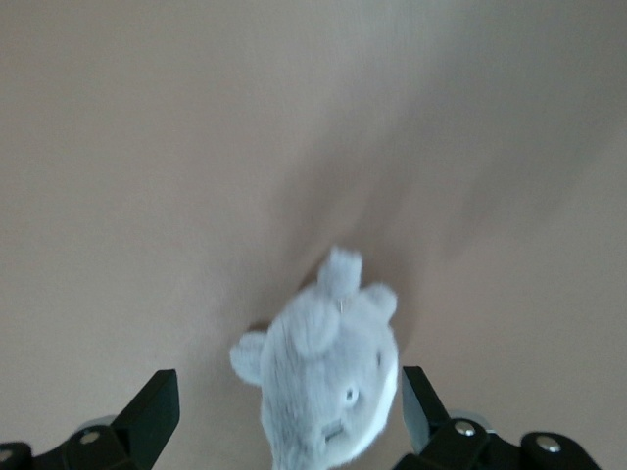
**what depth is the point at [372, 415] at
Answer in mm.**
182 millimeters

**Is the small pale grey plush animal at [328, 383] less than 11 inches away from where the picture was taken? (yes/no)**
yes

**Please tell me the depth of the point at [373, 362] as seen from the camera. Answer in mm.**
184 millimeters

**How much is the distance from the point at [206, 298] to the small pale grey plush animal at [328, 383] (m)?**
0.109 meters

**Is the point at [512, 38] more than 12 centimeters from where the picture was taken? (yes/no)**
yes

